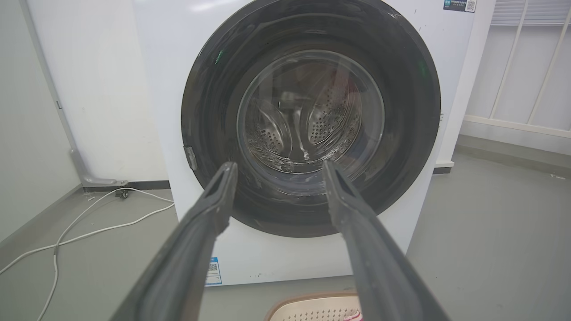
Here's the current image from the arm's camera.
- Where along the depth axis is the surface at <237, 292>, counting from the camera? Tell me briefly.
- Roughly 62.2 centimeters from the viewpoint.
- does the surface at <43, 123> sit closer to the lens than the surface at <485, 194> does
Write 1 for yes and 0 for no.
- 1
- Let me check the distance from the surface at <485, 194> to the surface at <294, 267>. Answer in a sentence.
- That's roughly 106.4 centimeters.
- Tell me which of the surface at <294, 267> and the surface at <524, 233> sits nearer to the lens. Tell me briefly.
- The surface at <294, 267>.
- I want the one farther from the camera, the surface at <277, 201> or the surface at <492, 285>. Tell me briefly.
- Farther: the surface at <492, 285>
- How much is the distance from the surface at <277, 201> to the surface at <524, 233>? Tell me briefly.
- Somewhere around 102.4 centimeters.
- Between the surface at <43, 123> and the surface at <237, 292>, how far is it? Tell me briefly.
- 101.5 centimeters or so.
